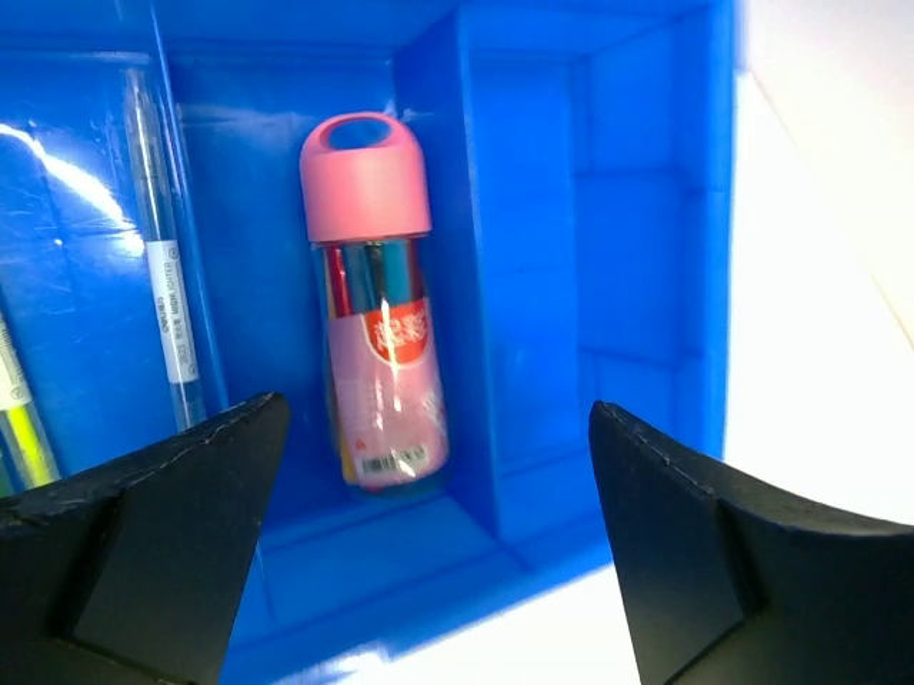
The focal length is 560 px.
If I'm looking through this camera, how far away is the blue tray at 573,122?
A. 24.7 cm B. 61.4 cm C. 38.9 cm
A.
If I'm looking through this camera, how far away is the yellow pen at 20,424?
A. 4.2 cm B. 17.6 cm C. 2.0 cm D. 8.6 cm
B.
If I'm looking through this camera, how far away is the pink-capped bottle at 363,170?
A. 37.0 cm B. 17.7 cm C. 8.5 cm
B.
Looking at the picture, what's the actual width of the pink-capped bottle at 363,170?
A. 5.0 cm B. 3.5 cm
B.
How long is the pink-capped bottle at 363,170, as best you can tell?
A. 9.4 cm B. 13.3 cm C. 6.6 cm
B.
